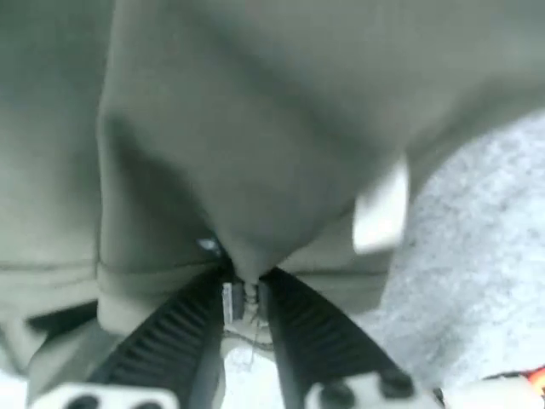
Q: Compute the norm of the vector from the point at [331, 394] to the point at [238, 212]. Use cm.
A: About 5.8 centimetres
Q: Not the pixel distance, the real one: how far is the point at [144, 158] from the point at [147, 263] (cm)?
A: About 3.7 centimetres
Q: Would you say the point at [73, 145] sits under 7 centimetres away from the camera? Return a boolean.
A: False
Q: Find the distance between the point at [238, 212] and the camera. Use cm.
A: About 11.8 centimetres
